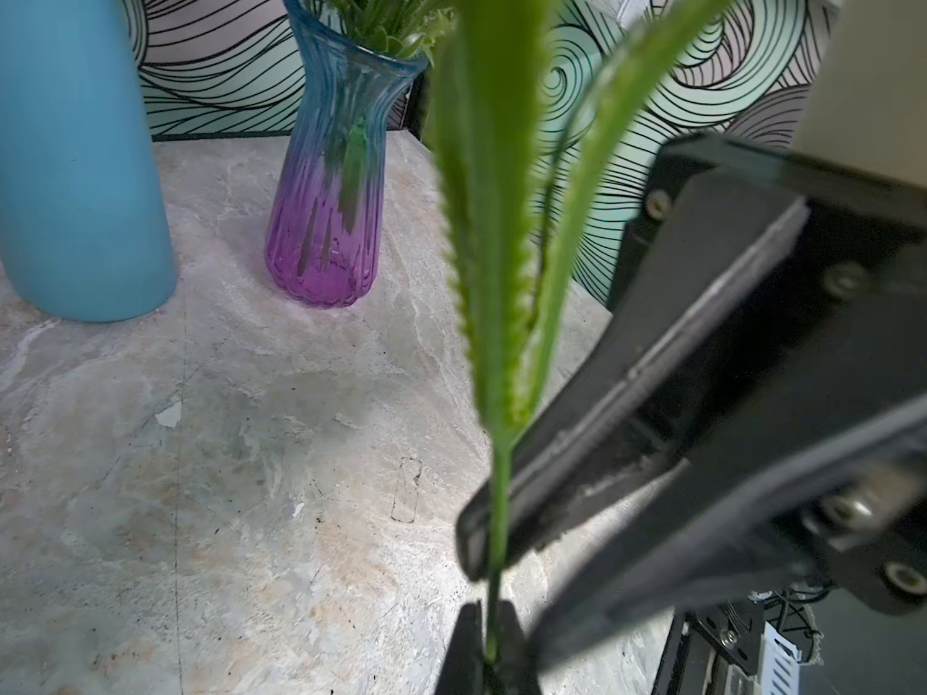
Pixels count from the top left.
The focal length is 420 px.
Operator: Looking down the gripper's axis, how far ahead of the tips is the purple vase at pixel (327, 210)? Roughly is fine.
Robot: Projected onto the approach axis, the distance from the fingertips to the purple vase at pixel (327, 210) comes to 32 centimetres.
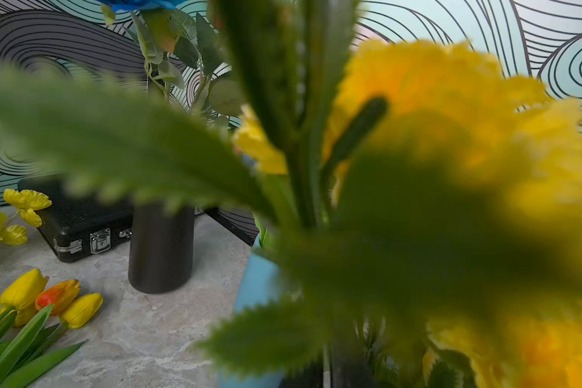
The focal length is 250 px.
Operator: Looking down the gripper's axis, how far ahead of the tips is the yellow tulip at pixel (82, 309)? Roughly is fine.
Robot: Projected onto the approach axis, the distance from the fingertips to the yellow tulip at pixel (82, 309) comes to 17 centimetres.
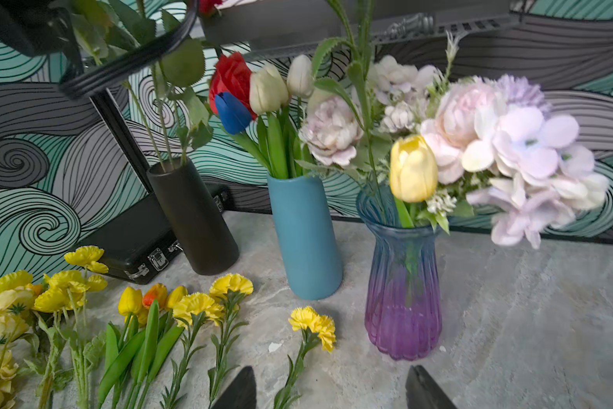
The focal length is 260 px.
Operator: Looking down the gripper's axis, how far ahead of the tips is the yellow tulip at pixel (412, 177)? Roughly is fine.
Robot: Projected onto the approach axis, the distance from the fingertips to the yellow tulip at pixel (412, 177) comes to 11 centimetres.
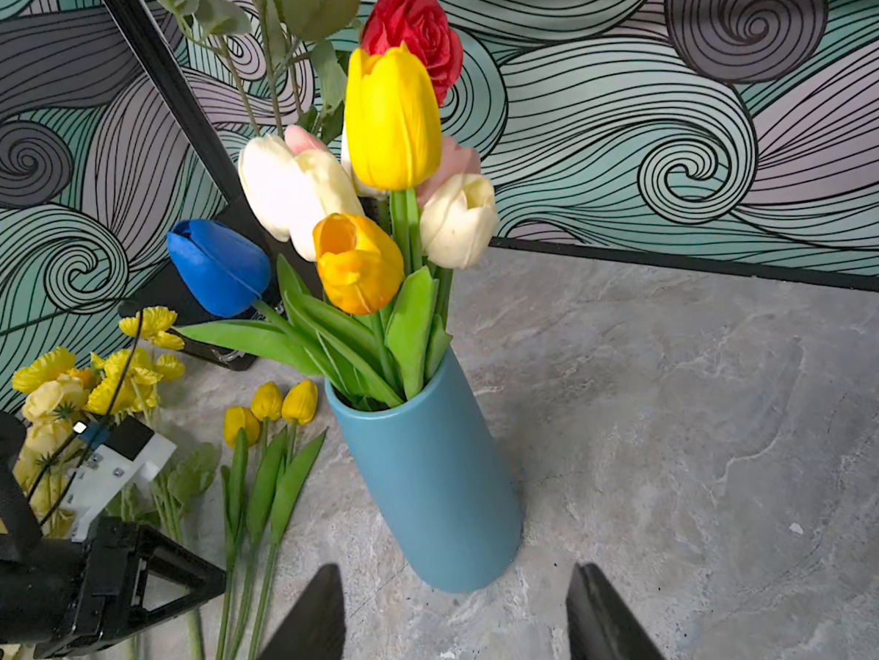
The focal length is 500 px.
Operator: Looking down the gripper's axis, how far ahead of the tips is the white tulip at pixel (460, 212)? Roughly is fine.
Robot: Projected onto the approach axis, the distance from the fingertips to the white tulip at pixel (460, 212) comes to 13 centimetres.
